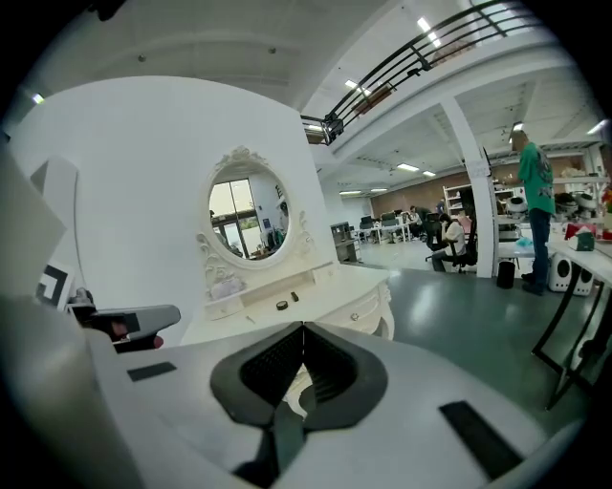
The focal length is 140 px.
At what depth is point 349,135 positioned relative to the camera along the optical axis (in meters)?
2.305

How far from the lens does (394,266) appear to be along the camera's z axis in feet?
9.202

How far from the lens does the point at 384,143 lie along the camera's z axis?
230.8 cm

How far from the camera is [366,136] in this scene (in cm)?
208.8

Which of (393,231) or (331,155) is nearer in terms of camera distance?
(331,155)

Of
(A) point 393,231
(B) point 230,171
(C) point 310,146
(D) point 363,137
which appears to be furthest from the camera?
(A) point 393,231

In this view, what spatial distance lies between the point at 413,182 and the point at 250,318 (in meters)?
6.346

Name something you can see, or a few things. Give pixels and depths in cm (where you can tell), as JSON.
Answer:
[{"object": "green shirt", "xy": [533, 186]}, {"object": "vanity", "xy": [324, 287], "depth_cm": 68.4}]

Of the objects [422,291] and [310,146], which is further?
[310,146]

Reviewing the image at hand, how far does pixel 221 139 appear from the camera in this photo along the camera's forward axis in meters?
0.644

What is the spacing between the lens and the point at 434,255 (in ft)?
6.461

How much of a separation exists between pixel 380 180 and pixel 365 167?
149.1 cm

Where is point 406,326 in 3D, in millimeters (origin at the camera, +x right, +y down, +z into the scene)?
(982, 742, 1143)

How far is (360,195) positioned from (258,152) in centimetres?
497.7

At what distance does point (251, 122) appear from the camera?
723mm

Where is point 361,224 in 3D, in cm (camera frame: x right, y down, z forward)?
(208.4, -93.8, 513.7)

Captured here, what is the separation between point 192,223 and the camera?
61.9 centimetres

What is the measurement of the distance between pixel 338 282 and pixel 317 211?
1.678 feet
